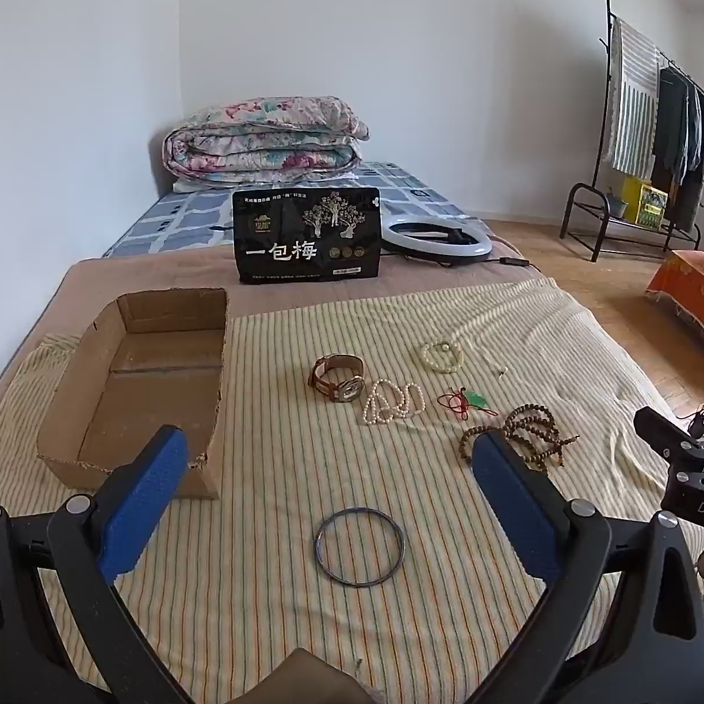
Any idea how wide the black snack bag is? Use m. 0.149m
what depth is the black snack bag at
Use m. 0.546m
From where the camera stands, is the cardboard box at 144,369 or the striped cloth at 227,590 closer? the striped cloth
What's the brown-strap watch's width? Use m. 0.058m
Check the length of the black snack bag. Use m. 0.235m
